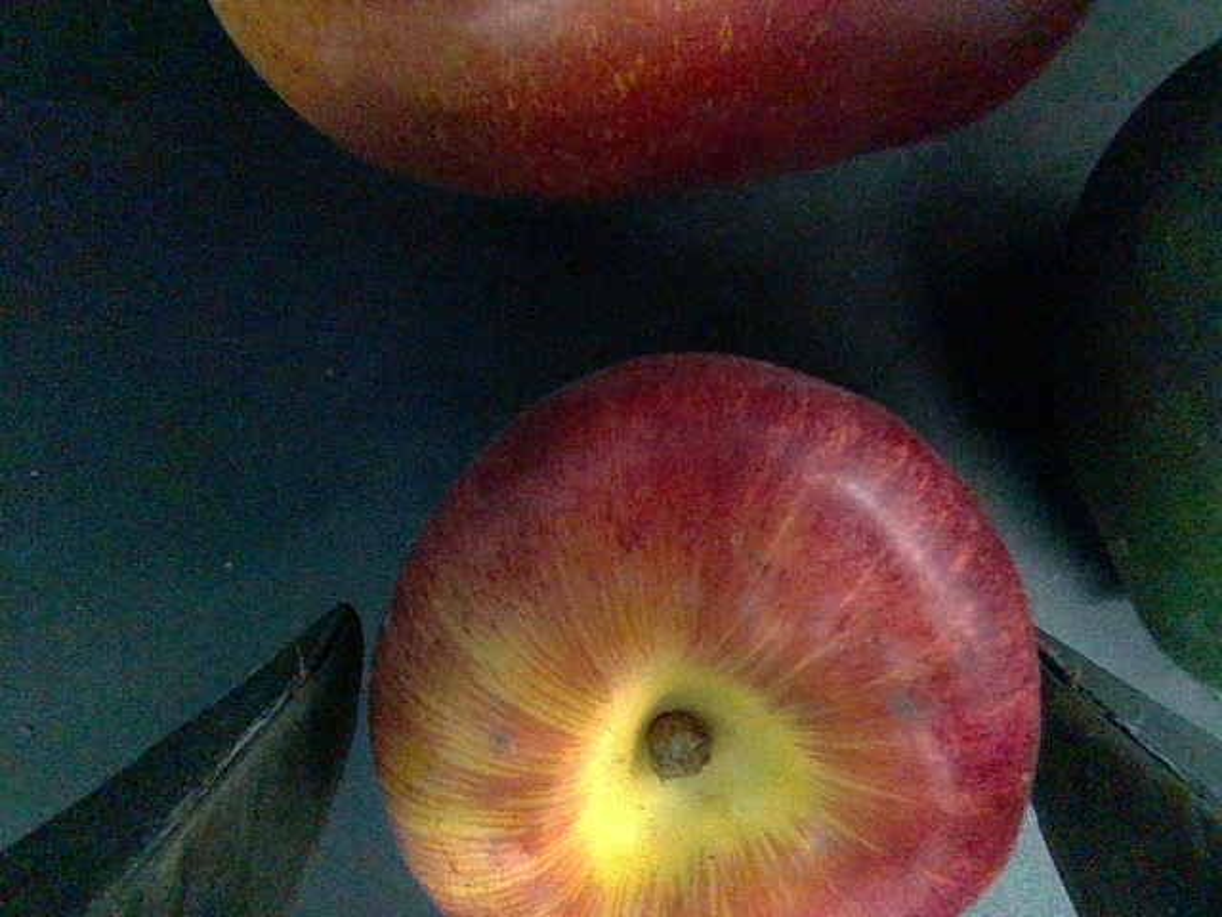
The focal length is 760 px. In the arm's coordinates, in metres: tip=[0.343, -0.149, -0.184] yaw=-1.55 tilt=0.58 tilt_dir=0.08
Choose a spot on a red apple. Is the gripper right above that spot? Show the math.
Red apple: pixel (766, 553)
Where the gripper would land: (671, 638)
Offset right in the image ≈ 0.007 m
Offset up in the image ≈ 0.013 m
Image right, in the arm's axes = (cos(yaw), sin(yaw)) = (cos(-1.55), sin(-1.55)) = (0.021, -1.000)
Image up, in the arm's axes = (-sin(yaw), cos(yaw)) = (1.000, 0.021)
Move = offset right * image right + offset up * image up = 0.007 * (0.021, -1.000) + 0.013 * (1.000, 0.021) = (0.013, -0.007) m
New position = tip + move = (0.343, -0.149) + (0.013, -0.007) = (0.356, -0.156) m
Length of the move = sqrt(0.013^2 + (-0.007)^2) = 0.015 m
Lined up (within 0.02 m)? 0.015 < 0.02, so yes
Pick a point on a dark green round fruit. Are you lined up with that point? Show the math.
Dark green round fruit: pixel (1165, 383)
Where the gripper would land: (671, 638)
Offset right in the image ≈ 0.055 m
Offset up in the image ≈ 0.032 m
Image right, in the arm's axes = (cos(yaw), sin(yaw)) = (cos(-1.55), sin(-1.55)) = (0.021, -1.000)
Image up, in the arm's axes = (-sin(yaw), cos(yaw)) = (1.000, 0.021)
Move = offset right * image right + offset up * image up = 0.055 * (0.021, -1.000) + 0.032 * (1.000, 0.021) = (0.033, -0.054) m
New position = tip + move = (0.343, -0.149) + (0.033, -0.054) = (0.376, -0.203) m
Length of the move = sqrt(0.033^2 + (-0.054)^2) = 0.063 m
Lined up (within 0.02 m)? 0.063 >= 0.02, so no
